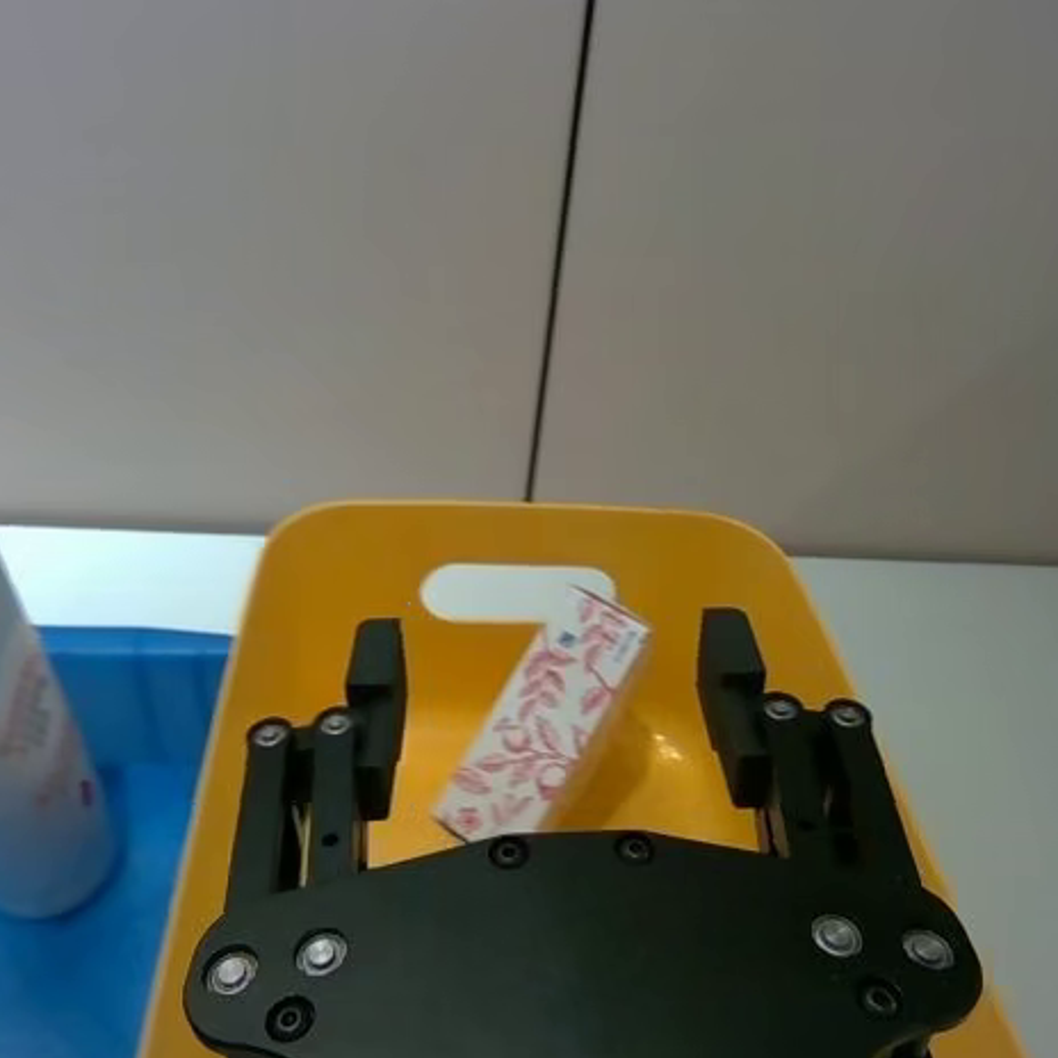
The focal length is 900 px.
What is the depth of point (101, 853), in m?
0.32
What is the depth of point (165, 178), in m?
0.39
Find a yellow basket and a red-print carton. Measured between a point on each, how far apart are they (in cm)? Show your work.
Yellow basket: at (340, 568), depth ≈ 34.1 cm
Red-print carton: at (532, 753), depth ≈ 31.3 cm
Difference in the image plane ≈ 9.7 cm
Depth difference = 34.1 - 31.3 = 2.8 cm
Straight-line distance = sqrt(difference in the image plane^2 + depth difference^2) = sqrt(9.7^2 + 2.8^2) = 10.1 cm
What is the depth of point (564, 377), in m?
0.47
